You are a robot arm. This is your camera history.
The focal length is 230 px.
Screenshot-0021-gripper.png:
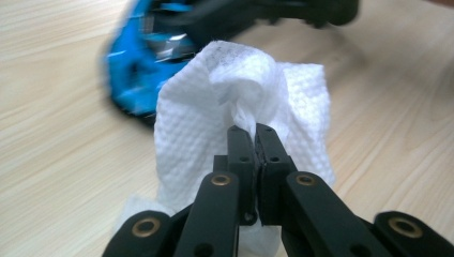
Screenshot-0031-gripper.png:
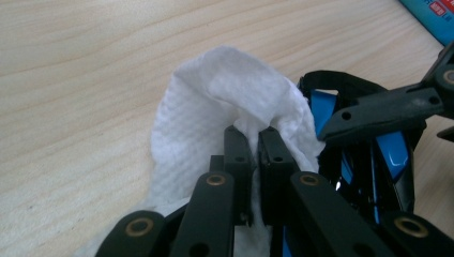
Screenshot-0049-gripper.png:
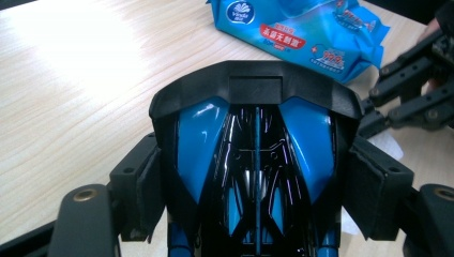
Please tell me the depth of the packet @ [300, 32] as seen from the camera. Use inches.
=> 10.6 inches
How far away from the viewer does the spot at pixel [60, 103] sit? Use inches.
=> 8.7 inches
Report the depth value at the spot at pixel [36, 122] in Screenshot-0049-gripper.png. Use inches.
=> 8.1 inches
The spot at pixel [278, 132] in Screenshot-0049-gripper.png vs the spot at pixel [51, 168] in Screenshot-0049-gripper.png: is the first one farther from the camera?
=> nope
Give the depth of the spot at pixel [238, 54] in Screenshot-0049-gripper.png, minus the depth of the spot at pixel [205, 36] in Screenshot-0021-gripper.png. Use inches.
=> 7.2 inches
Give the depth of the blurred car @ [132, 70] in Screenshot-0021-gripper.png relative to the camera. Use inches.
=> 5.0 inches
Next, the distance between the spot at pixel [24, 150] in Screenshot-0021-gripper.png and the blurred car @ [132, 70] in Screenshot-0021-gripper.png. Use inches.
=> 2.7 inches
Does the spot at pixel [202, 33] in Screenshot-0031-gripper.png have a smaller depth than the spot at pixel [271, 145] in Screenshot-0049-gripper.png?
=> nope
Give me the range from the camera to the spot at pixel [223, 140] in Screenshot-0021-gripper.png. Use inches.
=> 3.8 inches
